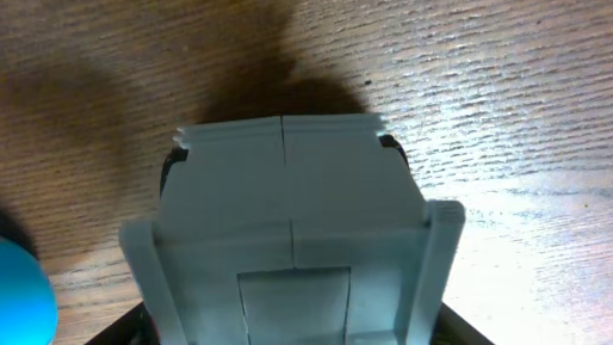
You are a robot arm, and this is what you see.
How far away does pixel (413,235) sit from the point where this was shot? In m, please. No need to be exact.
About 0.07 m
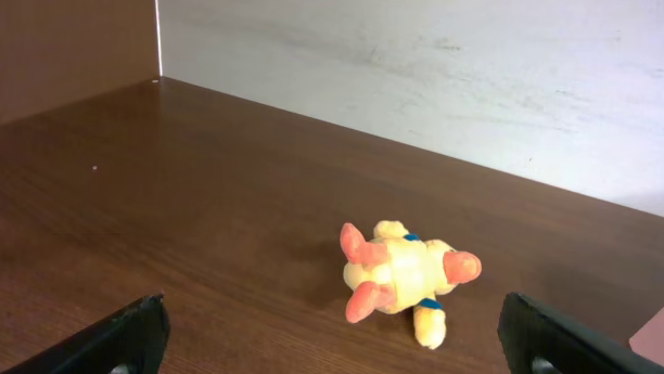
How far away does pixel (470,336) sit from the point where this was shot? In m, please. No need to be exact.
About 0.30 m
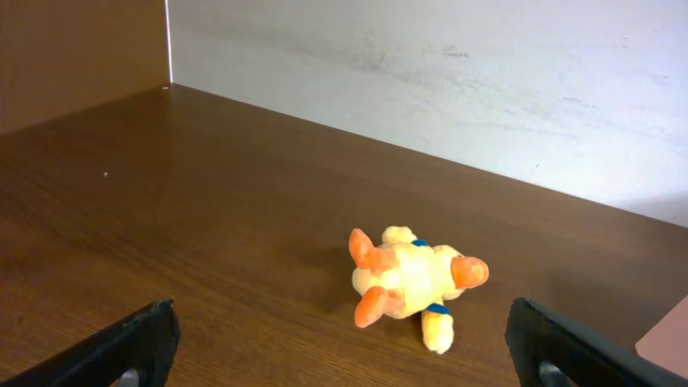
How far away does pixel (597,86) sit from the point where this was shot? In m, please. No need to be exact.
About 0.50 m
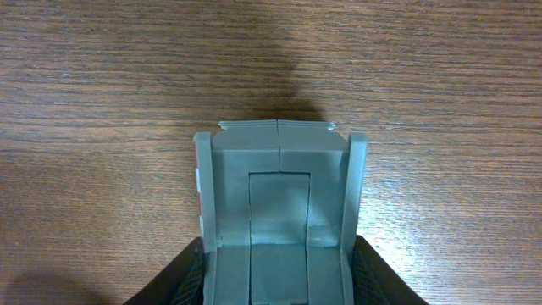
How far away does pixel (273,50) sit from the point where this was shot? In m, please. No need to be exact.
About 0.13 m
